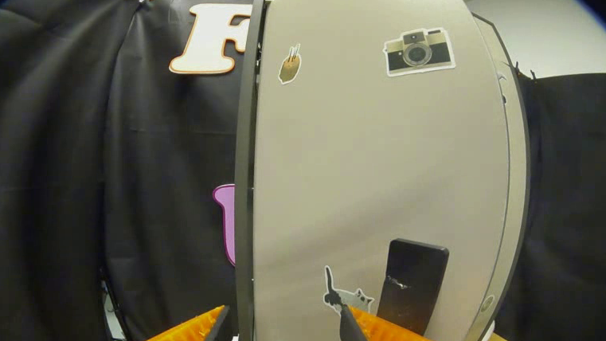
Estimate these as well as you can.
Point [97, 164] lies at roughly 0.468 meters from the camera.
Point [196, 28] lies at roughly 0.576 meters from the camera.
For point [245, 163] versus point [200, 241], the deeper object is point [200, 241].
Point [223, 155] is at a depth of 0.607 meters.
